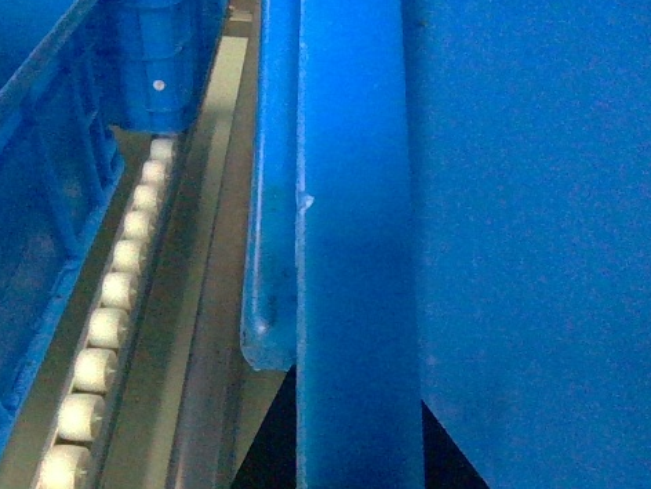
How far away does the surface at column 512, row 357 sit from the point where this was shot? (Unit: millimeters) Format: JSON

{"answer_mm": 235}

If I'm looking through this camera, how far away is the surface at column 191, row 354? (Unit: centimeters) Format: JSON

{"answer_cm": 39.7}

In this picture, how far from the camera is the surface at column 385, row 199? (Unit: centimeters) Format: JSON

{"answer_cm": 7.3}

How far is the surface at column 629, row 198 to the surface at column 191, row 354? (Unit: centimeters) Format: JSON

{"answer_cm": 29.1}

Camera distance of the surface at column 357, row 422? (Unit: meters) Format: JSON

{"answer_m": 0.065}

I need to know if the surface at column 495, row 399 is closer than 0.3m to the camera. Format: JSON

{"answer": true}

